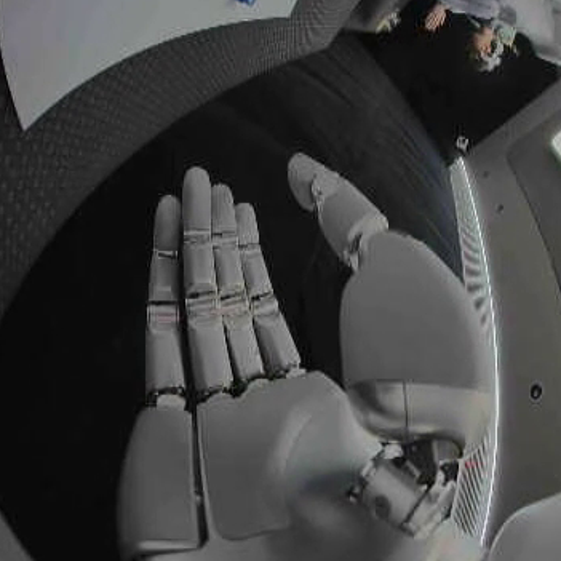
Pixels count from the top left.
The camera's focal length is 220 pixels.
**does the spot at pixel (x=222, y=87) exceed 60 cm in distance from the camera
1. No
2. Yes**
1

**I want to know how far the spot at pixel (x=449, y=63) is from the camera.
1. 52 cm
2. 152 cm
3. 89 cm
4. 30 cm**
2

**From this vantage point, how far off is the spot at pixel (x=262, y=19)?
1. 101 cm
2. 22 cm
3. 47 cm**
2

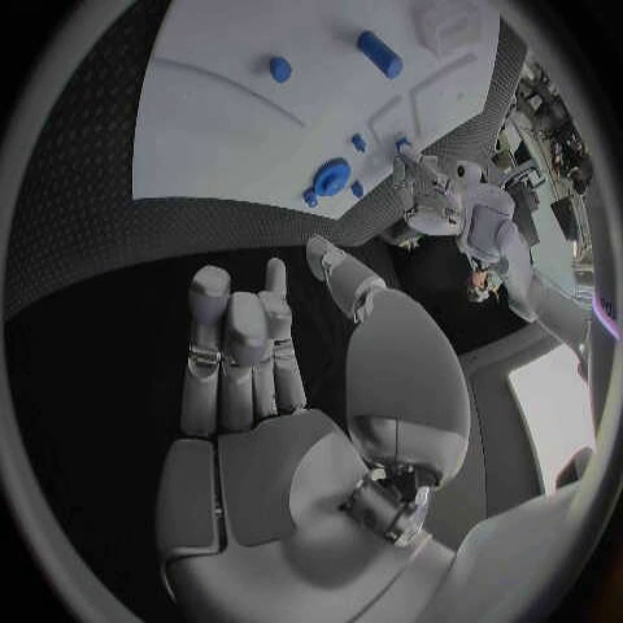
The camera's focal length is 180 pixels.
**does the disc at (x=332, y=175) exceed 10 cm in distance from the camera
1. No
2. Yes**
2

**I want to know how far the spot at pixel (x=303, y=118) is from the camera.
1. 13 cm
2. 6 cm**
1

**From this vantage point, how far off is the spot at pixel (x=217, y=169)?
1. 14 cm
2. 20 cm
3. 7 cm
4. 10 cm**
1

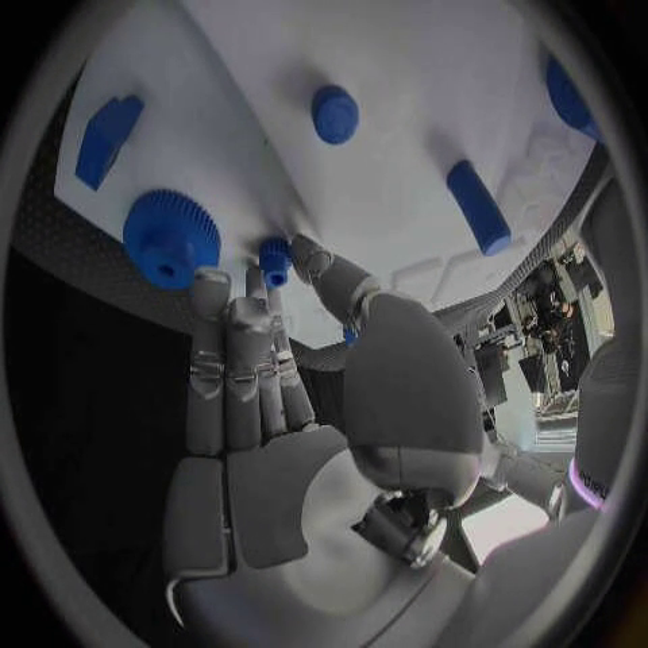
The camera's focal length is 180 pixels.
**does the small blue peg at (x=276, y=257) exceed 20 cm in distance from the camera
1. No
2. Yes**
1

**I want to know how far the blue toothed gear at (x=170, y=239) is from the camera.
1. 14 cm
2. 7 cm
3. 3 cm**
2

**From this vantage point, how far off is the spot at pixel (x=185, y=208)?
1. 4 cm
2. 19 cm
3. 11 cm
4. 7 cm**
4

